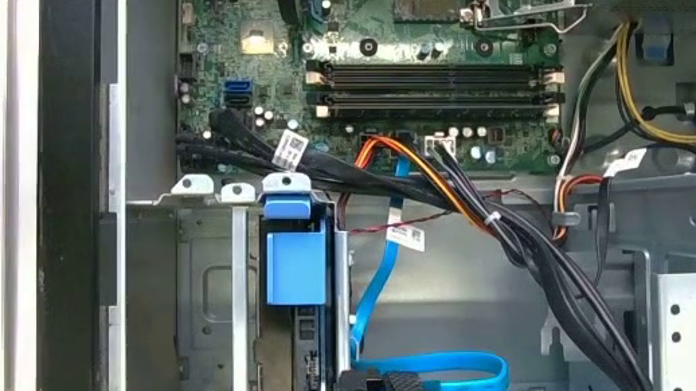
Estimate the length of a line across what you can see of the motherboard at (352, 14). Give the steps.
Real size ≈ 24.2 cm
Endpoints: (182, 11), (570, 19)
Apparent size = sqrt((570 - 182)^2 + (19 - 11)^2) = 388 px
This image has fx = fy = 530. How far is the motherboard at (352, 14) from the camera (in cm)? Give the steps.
Distance from the camera = focal length * real size / apparent size = 530 * 24.2 / 388 = 33.1 cm
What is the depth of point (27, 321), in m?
0.343
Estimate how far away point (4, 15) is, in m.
0.352
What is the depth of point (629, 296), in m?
0.345
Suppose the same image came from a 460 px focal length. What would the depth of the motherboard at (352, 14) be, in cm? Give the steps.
Distance from the camera = focal length * real size / apparent size = 460 * 24.2 / 388 = 28.7 cm
